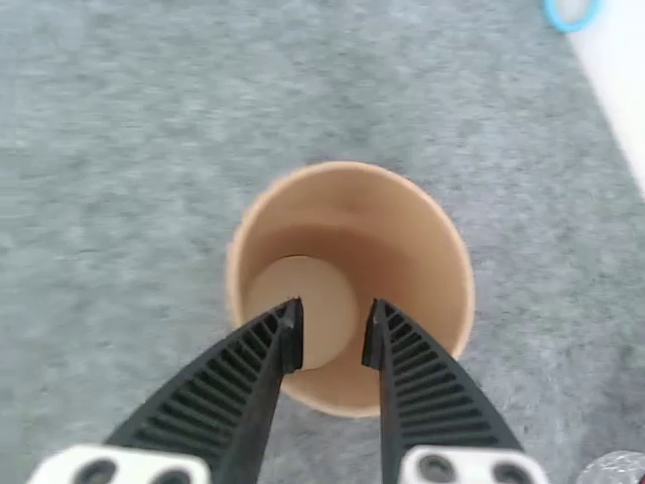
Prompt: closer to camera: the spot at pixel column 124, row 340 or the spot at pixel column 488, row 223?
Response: The spot at pixel column 124, row 340.

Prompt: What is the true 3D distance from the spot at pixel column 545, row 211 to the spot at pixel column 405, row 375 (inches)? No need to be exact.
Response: 8 inches.

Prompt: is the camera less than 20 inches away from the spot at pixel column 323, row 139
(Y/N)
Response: Y.

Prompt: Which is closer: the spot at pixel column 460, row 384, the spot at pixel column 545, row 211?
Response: The spot at pixel column 460, row 384.

